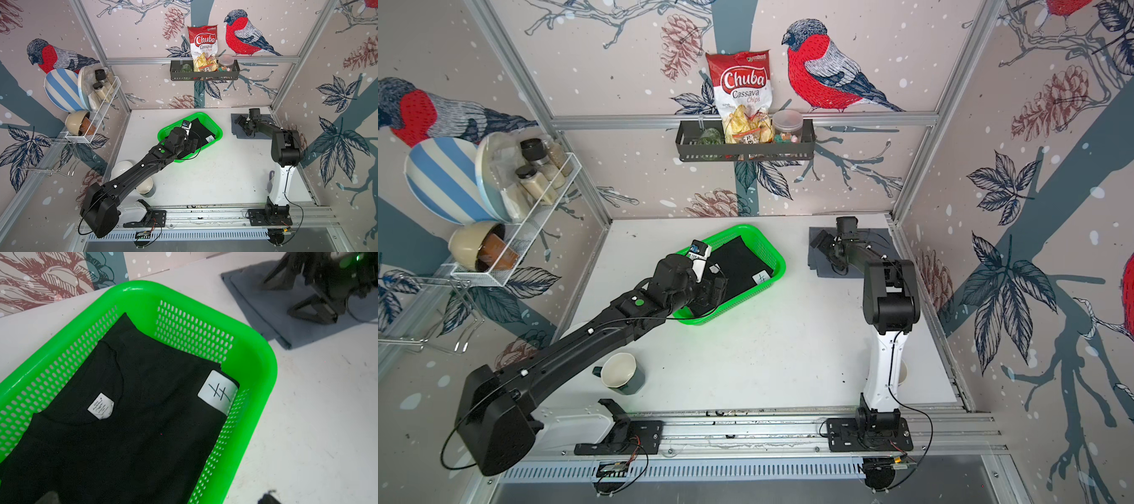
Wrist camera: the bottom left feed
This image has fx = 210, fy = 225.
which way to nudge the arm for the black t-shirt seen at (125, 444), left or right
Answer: left
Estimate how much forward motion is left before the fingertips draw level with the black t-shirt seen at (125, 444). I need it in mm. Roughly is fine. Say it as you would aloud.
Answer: one hundred forty-seven millimetres
